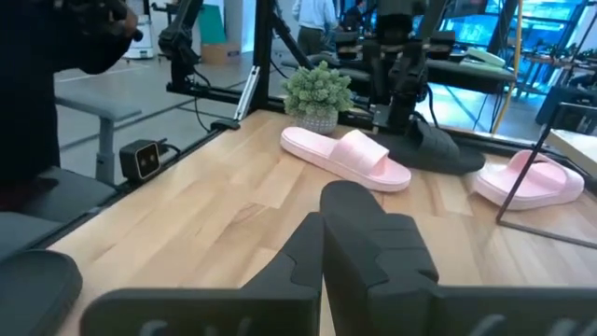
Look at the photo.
Does the end effector need a leftward or rightward shift to align with the pink slide at (345, 154)?
Right
Would moving the gripper 50 centimetres in its pointing direction leave it still before the pink slide at (345, 154)? Reply YES or NO.
NO
